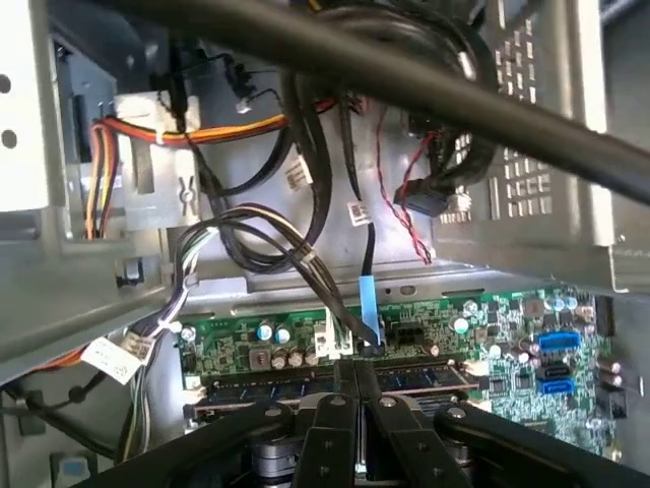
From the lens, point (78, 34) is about 0.154 metres away.
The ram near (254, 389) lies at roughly 0.212 metres from the camera.
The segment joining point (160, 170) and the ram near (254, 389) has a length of 0.120 metres.
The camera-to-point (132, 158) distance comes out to 0.175 metres.
